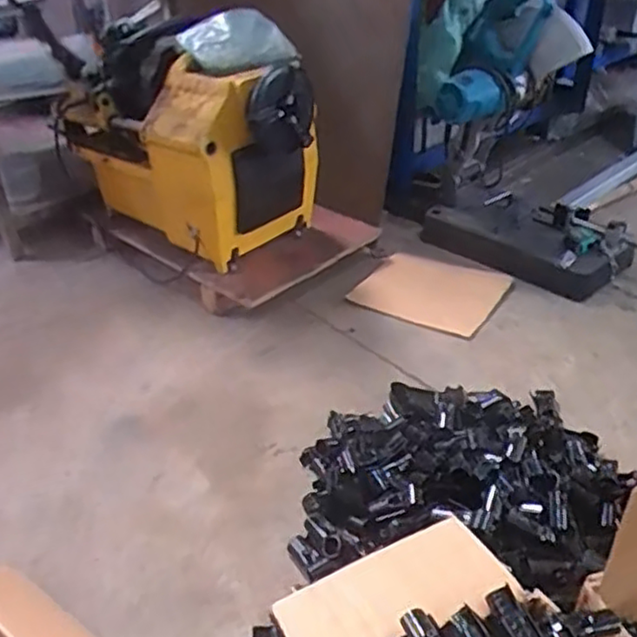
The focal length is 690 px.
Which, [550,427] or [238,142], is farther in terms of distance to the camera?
[238,142]

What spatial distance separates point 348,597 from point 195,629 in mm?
249

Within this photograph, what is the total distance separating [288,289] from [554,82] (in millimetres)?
1267

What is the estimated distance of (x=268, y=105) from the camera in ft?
4.279

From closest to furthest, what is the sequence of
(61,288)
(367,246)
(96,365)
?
(96,365) < (61,288) < (367,246)

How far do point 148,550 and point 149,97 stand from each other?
0.866 metres

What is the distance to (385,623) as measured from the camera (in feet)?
2.416

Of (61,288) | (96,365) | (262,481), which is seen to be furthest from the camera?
(61,288)

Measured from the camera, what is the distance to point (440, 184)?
1.909 metres

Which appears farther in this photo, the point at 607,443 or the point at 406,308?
the point at 406,308

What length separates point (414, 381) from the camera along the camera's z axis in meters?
1.239

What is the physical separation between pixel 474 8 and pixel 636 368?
109.6 centimetres

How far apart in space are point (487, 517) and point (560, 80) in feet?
5.829

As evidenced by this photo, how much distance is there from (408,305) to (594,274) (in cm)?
41.7

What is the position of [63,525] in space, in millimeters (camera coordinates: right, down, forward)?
(-380, 308, 1027)

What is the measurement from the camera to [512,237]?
1605 millimetres

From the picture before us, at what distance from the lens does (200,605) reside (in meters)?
0.937

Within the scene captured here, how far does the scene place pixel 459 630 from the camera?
0.660 metres

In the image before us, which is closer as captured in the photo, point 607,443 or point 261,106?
point 607,443

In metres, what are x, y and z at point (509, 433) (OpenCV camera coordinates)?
(0.306, 0.183, 1.098)

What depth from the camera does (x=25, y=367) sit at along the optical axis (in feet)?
4.243

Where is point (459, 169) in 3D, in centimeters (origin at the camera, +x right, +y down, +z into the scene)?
(34.4, -36.4, 168.7)

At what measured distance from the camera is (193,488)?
1.087 m
